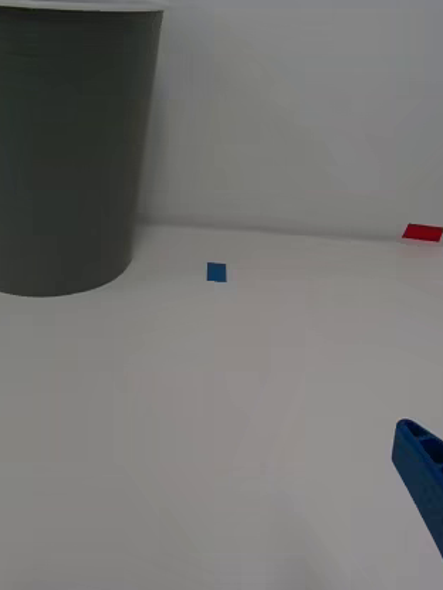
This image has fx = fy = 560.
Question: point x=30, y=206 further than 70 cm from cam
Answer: no

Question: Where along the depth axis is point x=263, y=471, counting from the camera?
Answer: 32.6 cm

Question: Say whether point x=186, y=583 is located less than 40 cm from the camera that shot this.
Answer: yes

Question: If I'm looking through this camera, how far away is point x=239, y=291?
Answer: 50.8 cm

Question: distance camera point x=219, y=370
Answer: 40.5 cm

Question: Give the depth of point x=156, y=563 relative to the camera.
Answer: 26.9 cm

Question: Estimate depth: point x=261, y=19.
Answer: 51.1 cm

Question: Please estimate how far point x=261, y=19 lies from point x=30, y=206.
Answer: 27.7 cm

